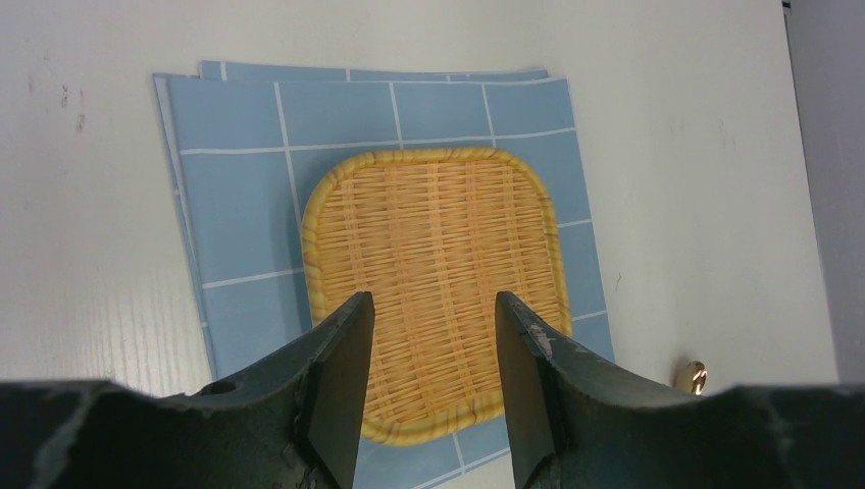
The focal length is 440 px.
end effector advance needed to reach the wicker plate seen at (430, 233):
13.3 cm.
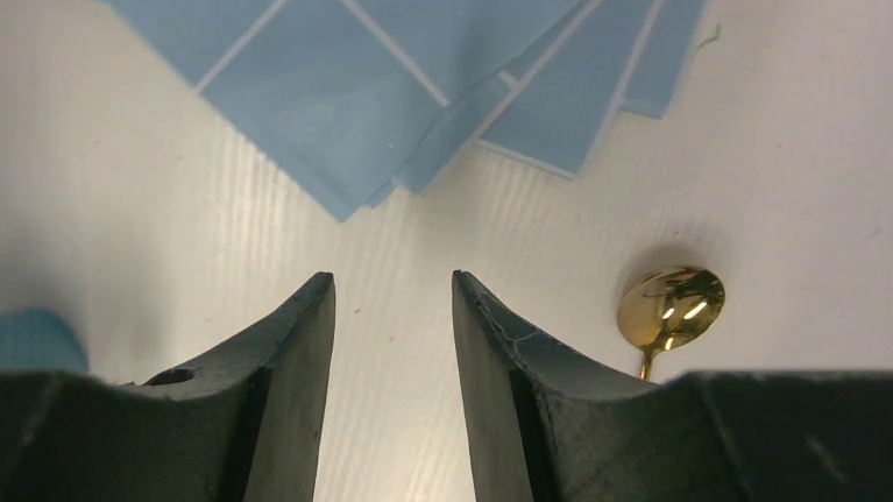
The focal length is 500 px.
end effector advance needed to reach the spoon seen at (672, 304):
1.8 cm.
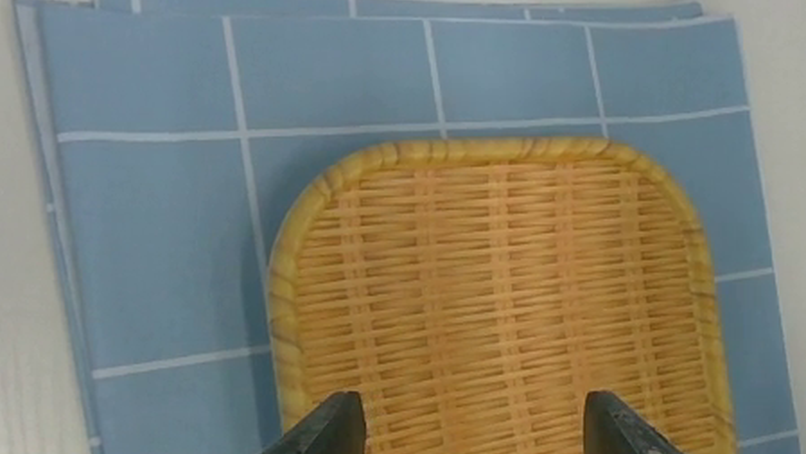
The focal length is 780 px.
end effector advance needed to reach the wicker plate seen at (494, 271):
13.7 cm.
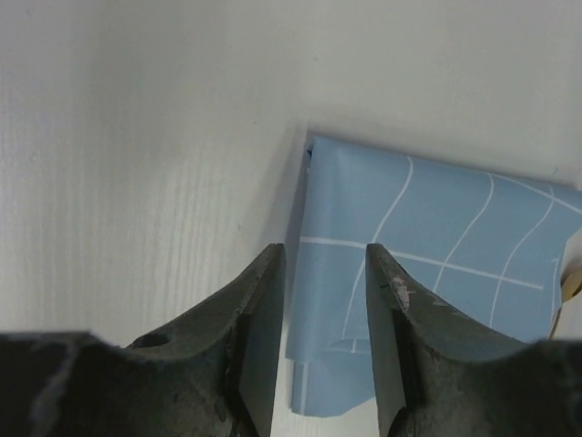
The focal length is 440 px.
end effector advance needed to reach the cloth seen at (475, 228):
11.6 cm.
